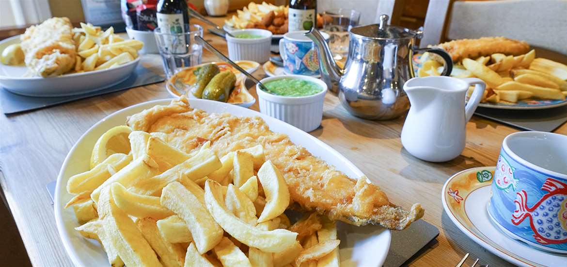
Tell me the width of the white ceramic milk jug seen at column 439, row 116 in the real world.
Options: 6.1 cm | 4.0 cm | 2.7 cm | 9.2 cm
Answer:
9.2 cm
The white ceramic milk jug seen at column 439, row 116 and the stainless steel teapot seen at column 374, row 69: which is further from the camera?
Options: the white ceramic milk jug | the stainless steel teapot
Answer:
the stainless steel teapot
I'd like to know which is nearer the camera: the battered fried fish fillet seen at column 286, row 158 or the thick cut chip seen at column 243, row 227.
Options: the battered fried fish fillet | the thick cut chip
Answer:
the thick cut chip
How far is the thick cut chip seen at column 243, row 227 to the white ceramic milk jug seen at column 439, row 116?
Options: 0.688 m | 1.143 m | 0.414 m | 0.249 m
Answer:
0.249 m
